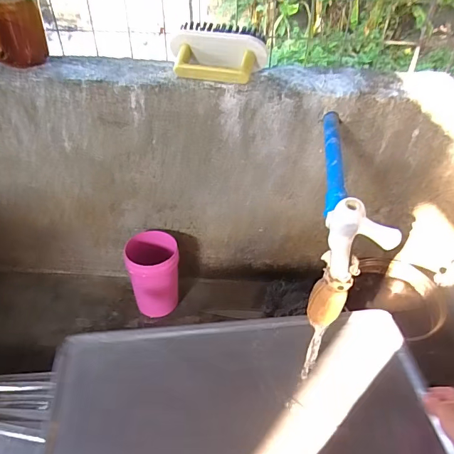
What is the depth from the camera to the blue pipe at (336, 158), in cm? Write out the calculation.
Edges: (333, 111), (333, 209)
Physical size across the view ≈ 12.1 cm
Size in pixels = 209 - 111 = 98 px
Focal length ≈ 400 px
Depth = focal length × physical size / size in pixels = 400 × 12.1 / 98 = 49.4 cm
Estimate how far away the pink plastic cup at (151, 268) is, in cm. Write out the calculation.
Edges: (148, 230), (159, 317)
Physical size across the view ≈ 15.7 cm
Size in pixels = √((159 - 148)² + (317 - 230)²) = 88 px
Depth = focal length × physical size / size in pixels = 400 × 15.7 / 88 = 71.4 cm
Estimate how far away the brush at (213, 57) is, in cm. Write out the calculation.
Edges: (170, 47), (268, 57)
Physical size across the view ≈ 13.6 cm
Size in pixels = √((268 - 170)² + (57 - 47)²) = 99 px
Depth = focal length × physical size / size in pixels = 400 × 13.6 / 99 = 54.9 cm
